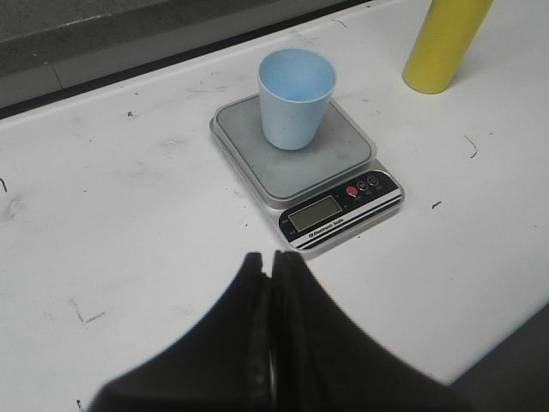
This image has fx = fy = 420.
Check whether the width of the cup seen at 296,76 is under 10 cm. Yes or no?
Yes.
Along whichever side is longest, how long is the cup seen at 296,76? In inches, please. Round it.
4 in.
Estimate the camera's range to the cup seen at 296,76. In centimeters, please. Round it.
43 cm.
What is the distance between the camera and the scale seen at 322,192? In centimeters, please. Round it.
44 cm.
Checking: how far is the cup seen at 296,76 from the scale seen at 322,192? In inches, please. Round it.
5 in.
